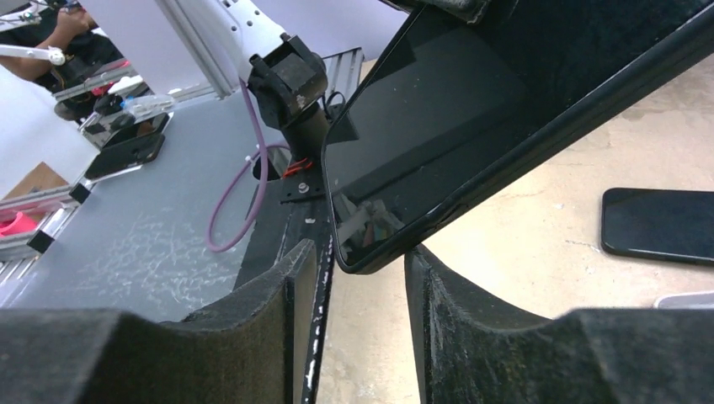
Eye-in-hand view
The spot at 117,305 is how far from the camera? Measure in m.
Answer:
Depth: 0.439 m.
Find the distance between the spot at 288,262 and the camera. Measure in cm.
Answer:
It's roughly 11.4 cm from the lens.
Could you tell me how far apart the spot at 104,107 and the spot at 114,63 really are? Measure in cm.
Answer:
About 44.3 cm, straight-line.
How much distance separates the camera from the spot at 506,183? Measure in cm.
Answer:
9.8 cm.
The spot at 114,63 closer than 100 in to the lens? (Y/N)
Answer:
Y
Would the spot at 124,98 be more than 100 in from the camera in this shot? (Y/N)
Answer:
N
